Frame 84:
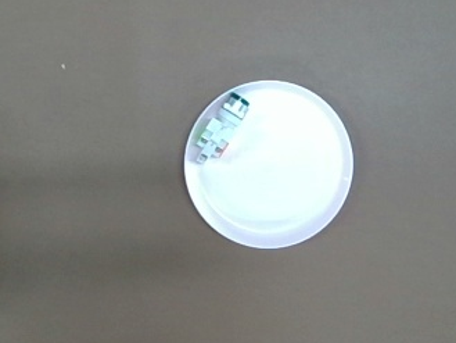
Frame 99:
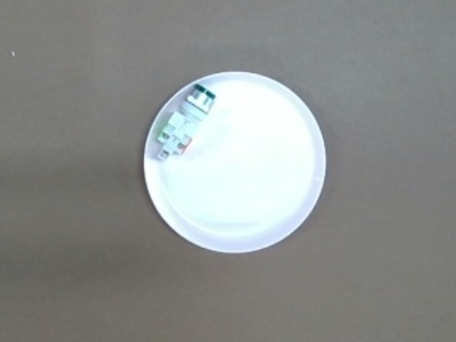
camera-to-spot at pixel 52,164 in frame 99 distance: 0.599 m.
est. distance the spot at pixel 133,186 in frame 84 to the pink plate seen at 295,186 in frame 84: 0.183 m.
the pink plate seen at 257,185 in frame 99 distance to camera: 0.607 m.
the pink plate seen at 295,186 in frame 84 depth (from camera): 0.602 m.
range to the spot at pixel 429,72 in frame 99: 0.604 m.
